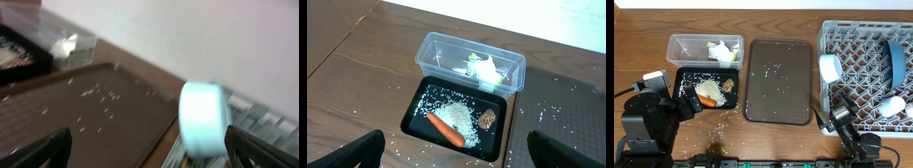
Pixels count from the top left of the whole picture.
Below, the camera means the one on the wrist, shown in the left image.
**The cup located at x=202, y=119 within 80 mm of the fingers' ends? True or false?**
False

